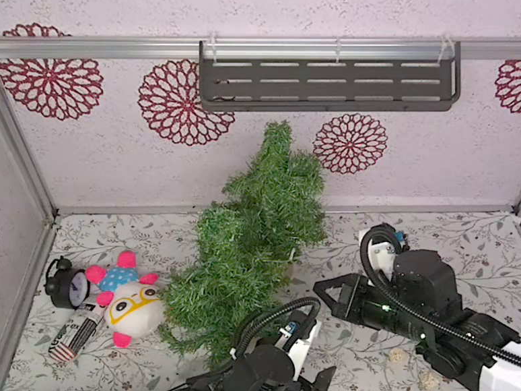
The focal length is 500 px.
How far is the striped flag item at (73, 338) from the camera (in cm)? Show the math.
Edge pixels: (56, 360), (90, 317)
Actual size ≈ 10.0 cm
Apparent size = sqrt((90 - 56)^2 + (360 - 317)^2) = 55 px
Distance = focal length * actual size / apparent size = 500 * 10.0 / 55 = 90.9 cm
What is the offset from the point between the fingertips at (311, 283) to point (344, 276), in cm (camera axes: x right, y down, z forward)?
4.2, -1.3, -5.0
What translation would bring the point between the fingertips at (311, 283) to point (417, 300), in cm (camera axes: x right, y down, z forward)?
11.1, 1.1, -16.8
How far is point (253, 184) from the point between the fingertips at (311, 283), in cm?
24.0
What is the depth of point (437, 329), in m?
0.596
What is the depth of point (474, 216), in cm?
123.3
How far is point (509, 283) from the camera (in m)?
1.104
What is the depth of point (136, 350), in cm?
99.0
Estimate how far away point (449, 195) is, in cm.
127.0
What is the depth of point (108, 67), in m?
0.990
